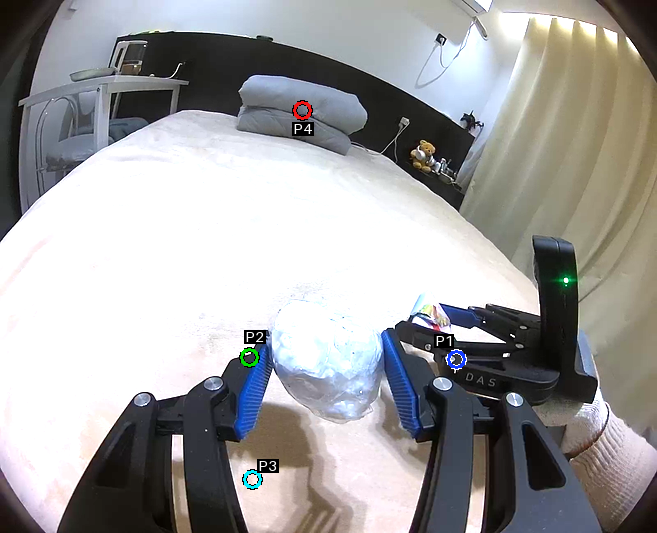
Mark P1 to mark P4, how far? 129.2 centimeters.
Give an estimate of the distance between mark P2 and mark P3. 10.2 centimeters.
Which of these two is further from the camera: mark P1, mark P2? Mark P1.
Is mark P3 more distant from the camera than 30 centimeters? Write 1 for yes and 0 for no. 0
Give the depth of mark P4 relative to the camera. 107.3 centimeters.
